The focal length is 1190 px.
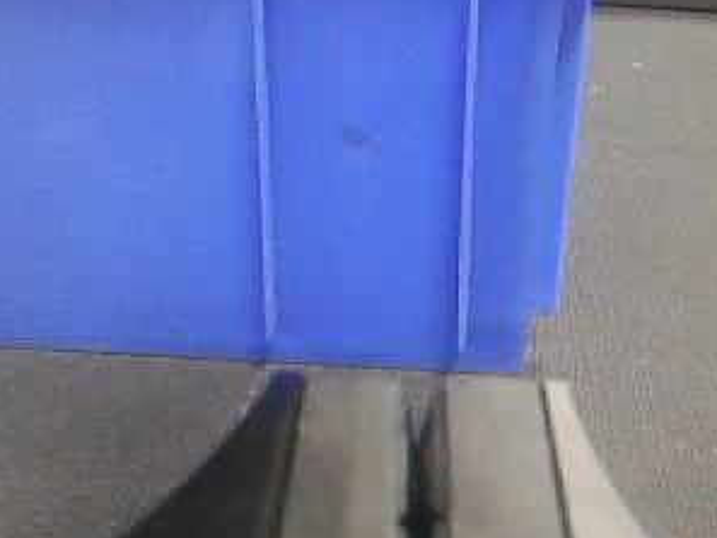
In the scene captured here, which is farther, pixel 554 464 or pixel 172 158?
pixel 172 158

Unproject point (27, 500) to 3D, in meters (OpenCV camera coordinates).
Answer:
(-0.092, 0.065, 0.341)

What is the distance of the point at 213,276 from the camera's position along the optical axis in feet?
1.328

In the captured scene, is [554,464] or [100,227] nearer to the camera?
[554,464]

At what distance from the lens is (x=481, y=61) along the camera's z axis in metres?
0.366

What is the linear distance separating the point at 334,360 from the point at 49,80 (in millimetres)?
135

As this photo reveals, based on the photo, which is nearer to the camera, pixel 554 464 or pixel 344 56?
pixel 554 464

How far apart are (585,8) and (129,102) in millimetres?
147

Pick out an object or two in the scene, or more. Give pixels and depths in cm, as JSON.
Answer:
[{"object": "blue bin", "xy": [133, 85], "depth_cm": 37.8}]

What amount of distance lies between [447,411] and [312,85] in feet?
0.919

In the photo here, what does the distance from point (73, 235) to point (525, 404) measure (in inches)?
12.43

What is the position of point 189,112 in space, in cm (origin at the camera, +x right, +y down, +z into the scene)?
(-5.4, -5.0, 38.1)

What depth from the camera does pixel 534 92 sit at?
37.1cm

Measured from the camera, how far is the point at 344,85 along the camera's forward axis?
1.223ft

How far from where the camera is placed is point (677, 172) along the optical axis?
0.615 metres

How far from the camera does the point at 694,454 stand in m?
0.373

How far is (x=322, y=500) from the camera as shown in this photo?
9.1 cm

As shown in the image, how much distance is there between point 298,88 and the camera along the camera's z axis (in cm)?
37.5
